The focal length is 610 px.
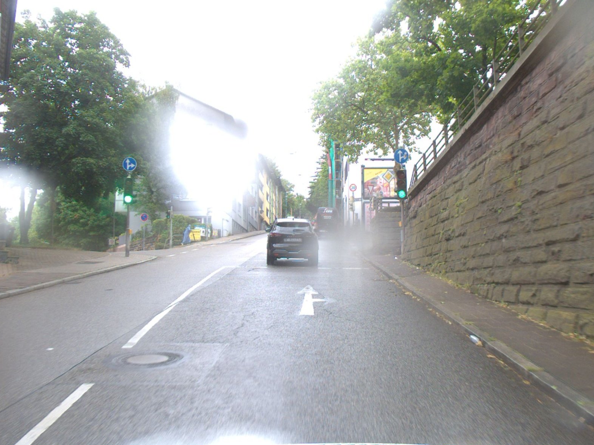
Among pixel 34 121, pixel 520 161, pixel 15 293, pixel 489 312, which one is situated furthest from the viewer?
pixel 34 121

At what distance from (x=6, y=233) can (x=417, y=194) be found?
19.2m

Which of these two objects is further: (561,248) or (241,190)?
(241,190)

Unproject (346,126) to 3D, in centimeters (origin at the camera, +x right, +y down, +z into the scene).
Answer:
(226, -422, 2782)

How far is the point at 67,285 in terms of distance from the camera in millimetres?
15694

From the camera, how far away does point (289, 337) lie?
8.18 metres

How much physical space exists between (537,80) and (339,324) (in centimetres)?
560

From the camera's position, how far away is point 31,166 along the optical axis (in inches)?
1360

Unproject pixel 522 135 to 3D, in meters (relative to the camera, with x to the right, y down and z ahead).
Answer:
(4.22, -1.55, 11.21)

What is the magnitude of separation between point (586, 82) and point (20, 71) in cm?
2750

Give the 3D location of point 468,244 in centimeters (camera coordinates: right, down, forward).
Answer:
(390, 48, 1363)

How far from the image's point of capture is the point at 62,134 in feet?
109

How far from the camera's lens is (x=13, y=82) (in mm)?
35509

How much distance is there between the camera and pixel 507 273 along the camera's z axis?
10634 millimetres

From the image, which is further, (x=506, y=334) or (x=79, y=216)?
(x=79, y=216)

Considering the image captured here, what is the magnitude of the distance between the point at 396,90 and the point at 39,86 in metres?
18.6

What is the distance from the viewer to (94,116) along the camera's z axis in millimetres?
30707

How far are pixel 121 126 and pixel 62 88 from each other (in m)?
5.00

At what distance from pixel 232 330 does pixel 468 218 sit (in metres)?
7.51

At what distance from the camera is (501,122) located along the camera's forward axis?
12.9m

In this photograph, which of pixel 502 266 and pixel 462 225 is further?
pixel 462 225

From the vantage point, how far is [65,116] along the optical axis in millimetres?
36208

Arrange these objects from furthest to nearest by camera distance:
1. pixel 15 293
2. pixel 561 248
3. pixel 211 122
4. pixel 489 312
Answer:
1. pixel 211 122
2. pixel 15 293
3. pixel 489 312
4. pixel 561 248
